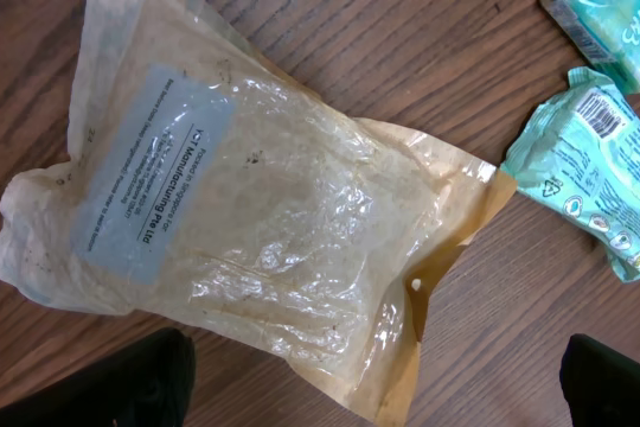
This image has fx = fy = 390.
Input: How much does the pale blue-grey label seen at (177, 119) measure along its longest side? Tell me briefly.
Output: around 3.1 inches
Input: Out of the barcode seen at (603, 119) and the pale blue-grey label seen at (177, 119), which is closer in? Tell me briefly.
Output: The pale blue-grey label, I think.
